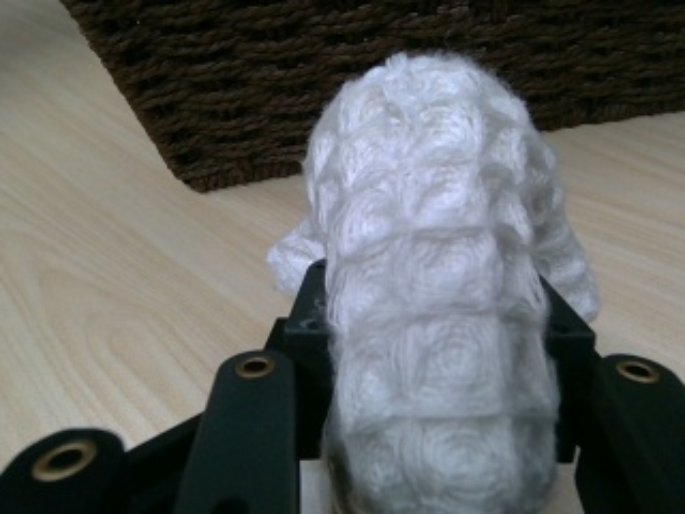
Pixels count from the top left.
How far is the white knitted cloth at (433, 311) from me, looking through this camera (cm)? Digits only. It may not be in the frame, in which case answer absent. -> 6.4
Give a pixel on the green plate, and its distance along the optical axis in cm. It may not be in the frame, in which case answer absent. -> absent
